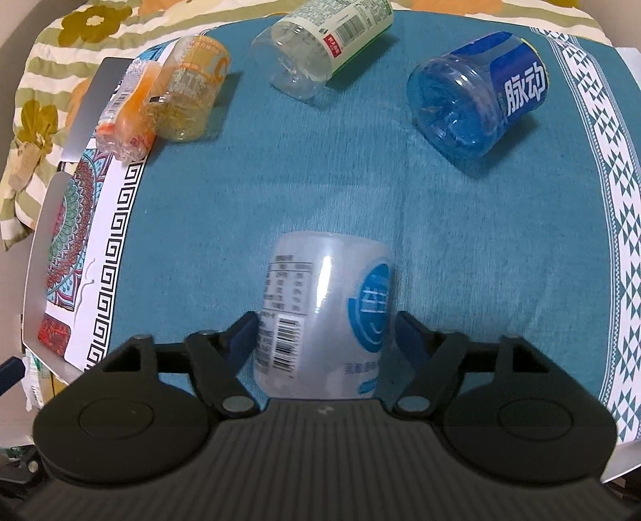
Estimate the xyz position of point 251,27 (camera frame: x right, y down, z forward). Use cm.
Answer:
(-8.0, -24.0, 25.6)

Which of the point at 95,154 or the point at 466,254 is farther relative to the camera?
the point at 95,154

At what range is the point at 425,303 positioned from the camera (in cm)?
16.6

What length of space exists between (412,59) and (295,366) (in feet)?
0.789

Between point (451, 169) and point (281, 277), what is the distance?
0.133 meters

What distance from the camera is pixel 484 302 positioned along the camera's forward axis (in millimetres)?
159

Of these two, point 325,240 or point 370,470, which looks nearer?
point 370,470

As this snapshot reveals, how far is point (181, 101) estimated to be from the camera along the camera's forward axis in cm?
18.3

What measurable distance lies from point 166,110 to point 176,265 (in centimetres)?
11.8

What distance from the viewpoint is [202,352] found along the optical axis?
0.080 metres

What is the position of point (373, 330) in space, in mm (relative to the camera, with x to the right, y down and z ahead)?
(21, 35, 120)

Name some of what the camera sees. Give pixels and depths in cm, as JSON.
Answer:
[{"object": "white cup", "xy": [325, 313], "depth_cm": 11.4}]

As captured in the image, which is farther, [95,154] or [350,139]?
[95,154]

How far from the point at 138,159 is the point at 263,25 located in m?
0.192

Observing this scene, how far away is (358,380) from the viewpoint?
11.5cm

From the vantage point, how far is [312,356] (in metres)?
0.112

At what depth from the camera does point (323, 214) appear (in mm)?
191

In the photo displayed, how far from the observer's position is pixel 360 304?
0.116 meters
